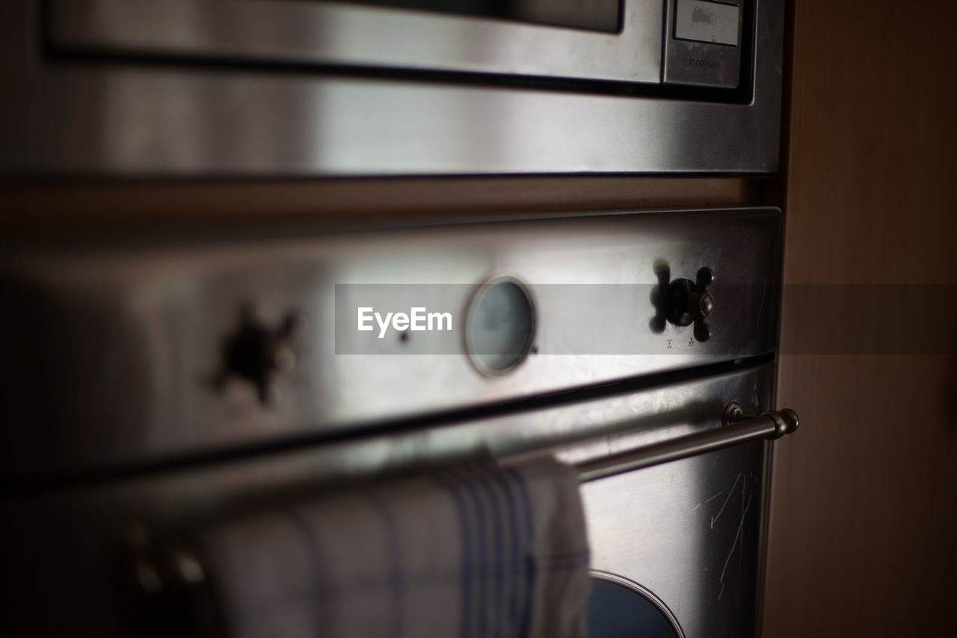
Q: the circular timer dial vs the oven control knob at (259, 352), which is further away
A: Measured from the camera, the farther of the circular timer dial and the oven control knob at (259, 352) is the circular timer dial.
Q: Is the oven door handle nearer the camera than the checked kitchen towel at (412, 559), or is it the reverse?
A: Of the oven door handle and the checked kitchen towel at (412, 559), the one in front from the camera's view is the checked kitchen towel.
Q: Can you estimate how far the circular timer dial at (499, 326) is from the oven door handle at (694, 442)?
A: The 3D distance between the oven door handle at (694, 442) and the circular timer dial at (499, 326) comes to 19.1 centimeters.
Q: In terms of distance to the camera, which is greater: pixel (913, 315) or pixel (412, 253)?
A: Between pixel (913, 315) and pixel (412, 253), the more distant from the lens is pixel (913, 315).
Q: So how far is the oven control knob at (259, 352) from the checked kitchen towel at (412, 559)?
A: As the crow flies, the oven control knob at (259, 352) to the checked kitchen towel at (412, 559) is 16.6 centimeters.
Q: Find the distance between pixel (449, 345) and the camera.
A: The depth of pixel (449, 345) is 75.2 centimeters.
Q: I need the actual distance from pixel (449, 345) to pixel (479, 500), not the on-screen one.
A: In the real scene, pixel (449, 345) and pixel (479, 500) are separated by 11.1 centimeters, point to point.
